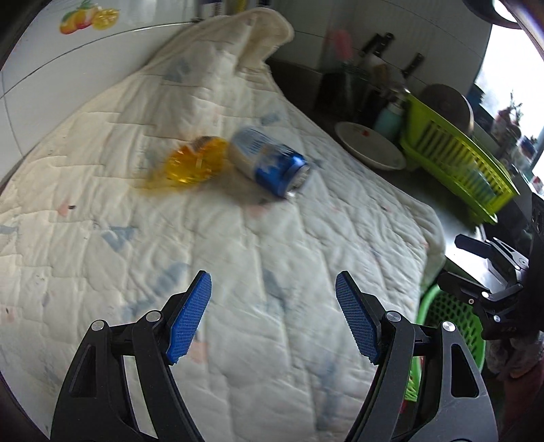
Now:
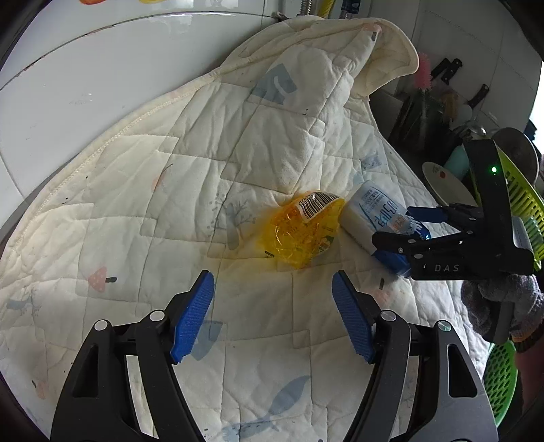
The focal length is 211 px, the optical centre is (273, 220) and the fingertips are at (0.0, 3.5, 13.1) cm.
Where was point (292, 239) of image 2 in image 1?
[186, 169]
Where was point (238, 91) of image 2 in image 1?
[156, 78]
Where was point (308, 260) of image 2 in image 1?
[202, 185]
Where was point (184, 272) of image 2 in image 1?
[117, 198]
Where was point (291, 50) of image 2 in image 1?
[191, 45]
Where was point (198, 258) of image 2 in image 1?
[127, 189]
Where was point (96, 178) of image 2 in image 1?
[69, 138]
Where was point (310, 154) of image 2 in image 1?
[198, 111]
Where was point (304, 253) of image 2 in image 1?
[197, 180]
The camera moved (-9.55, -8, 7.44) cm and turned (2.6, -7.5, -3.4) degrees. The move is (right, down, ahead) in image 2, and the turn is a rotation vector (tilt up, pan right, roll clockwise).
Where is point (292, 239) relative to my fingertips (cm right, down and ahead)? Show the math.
Match in image 1: (186, 169)
Lens distortion: too large to triangulate
Estimated depth ≈ 18.7 cm
Right of the camera = (x - centre x) · depth / focal length = (292 - 273) · 18.7 / 211 = 1.7 cm
Down from the camera = (y - centre y) · depth / focal length = (239 - 220) · 18.7 / 211 = 1.7 cm
Offset = (right, down, depth) - fingertips = (1.7, 1.7, 18.7) - (0.0, 3.5, 13.1) = (1.7, -1.8, 5.6) cm
Is that point where the fingertips would close? no
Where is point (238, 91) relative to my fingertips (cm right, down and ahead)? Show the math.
Match in image 1: (156, 78)
Lens distortion: too large to triangulate
Estimated depth ≈ 18.1 cm
Right of the camera ≈ -3.5 cm
Down from the camera ≈ -12.9 cm
Offset = (right, down, depth) - fingertips = (-3.5, -12.9, 18.1) - (0.0, 3.5, 13.1) = (-3.5, -16.4, 5.0) cm
Is that point where the fingertips would close? no
